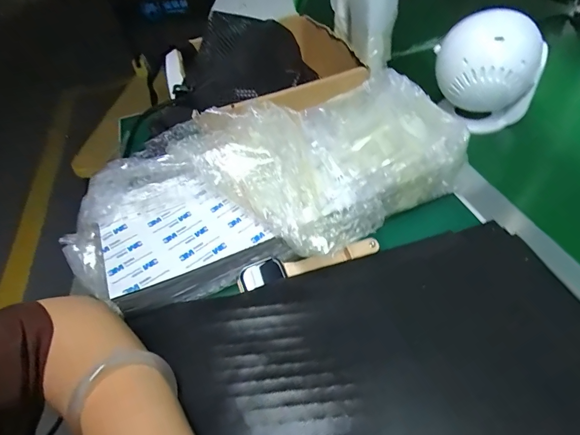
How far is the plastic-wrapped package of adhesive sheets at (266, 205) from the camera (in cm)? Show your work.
Opposite edges: (66, 260), (462, 123)
True size: about 39.6 cm
Apparent size = sqrt((462 - 66)^2 + (260 - 123)^2) = 419 px
Focal length: about 370 px
Distance from the camera = focal length * true size / apparent size = 370 * 39.6 / 419 = 35.0 cm
